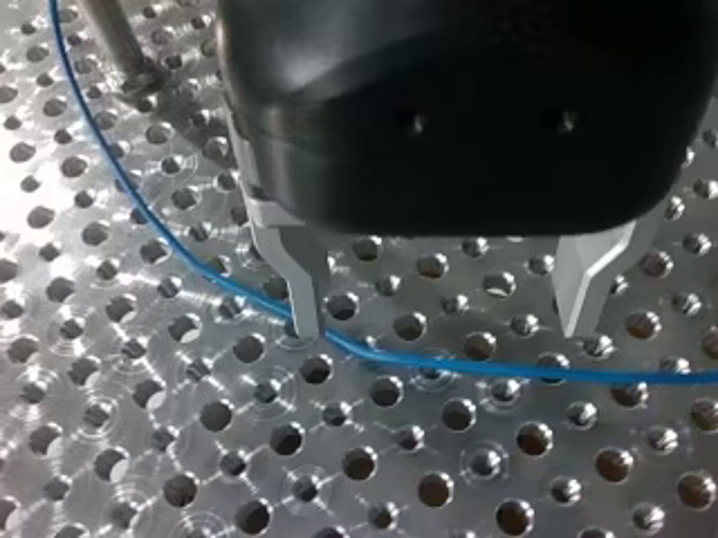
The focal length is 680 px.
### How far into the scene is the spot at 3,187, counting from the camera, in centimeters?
About 22.6 centimeters.

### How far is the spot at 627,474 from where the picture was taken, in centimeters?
Roughly 16.5 centimeters.

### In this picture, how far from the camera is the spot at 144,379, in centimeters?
Maybe 18.9 centimeters.

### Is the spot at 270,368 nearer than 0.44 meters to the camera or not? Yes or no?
Yes

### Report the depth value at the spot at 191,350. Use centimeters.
Depth: 19.2 centimeters.

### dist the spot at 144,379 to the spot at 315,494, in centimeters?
Just about 5.7 centimeters.

